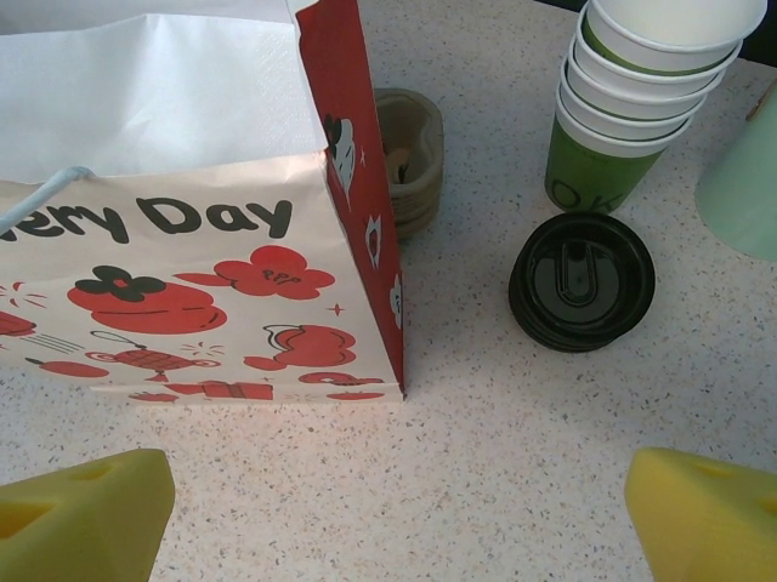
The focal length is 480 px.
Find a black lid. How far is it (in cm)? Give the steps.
Position in the image: (584, 275)
Edges: (551, 347), (614, 220)
Apparent size = √((614 - 551)² + (347 - 220)²) = 142 px
Physical size ≈ 9.6 cm
Depth = focal length × physical size / apparent size = 480 × 9.6 / 142 = 32.5 cm
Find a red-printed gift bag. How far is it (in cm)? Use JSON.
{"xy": [200, 254], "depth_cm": 15.1}
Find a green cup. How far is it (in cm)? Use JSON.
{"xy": [595, 170], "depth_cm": 33.1}
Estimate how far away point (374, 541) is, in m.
0.310
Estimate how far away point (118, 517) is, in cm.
7.7
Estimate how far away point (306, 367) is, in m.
0.264
